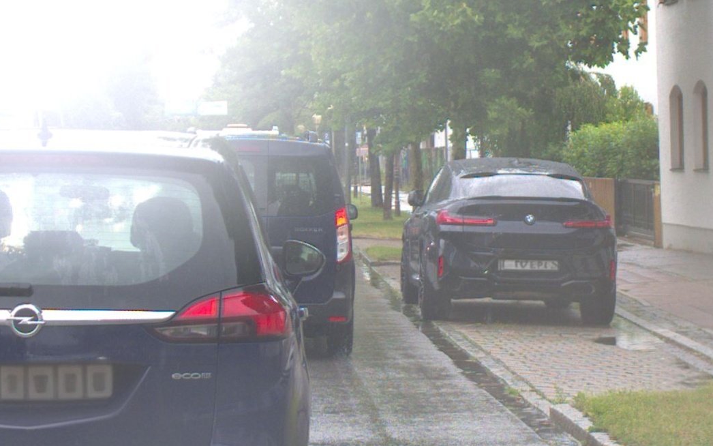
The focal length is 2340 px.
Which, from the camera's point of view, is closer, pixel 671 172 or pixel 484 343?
pixel 484 343

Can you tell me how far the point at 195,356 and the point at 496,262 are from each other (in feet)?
50.7

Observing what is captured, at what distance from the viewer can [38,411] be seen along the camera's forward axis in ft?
23.5

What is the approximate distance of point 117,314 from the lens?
23.6 ft

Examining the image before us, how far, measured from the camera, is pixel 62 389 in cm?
716

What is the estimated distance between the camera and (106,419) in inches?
282

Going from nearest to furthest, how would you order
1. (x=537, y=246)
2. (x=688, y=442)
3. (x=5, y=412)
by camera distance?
(x=5, y=412)
(x=688, y=442)
(x=537, y=246)

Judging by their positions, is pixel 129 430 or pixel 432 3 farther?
pixel 432 3

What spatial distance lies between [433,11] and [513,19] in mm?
1219

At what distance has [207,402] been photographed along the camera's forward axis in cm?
720

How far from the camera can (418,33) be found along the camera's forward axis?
34.7 metres

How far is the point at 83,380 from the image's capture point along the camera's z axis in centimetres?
717

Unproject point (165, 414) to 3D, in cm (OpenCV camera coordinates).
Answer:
(-59, 58, 713)

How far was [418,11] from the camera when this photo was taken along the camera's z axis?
34044 mm

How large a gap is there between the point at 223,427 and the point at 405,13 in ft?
100

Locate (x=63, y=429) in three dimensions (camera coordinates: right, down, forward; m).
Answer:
(-0.90, 0.63, 7.17)

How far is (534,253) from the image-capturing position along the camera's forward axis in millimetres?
22503

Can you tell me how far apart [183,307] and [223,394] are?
0.98 ft

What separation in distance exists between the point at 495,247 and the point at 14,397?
15480 mm

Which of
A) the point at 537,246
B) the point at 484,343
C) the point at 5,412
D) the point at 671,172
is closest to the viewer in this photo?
the point at 5,412

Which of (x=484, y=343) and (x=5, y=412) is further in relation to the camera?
(x=484, y=343)

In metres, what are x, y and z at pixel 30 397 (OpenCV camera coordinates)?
(-1.01, 0.53, 7.18)

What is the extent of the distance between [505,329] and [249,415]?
50.5 feet
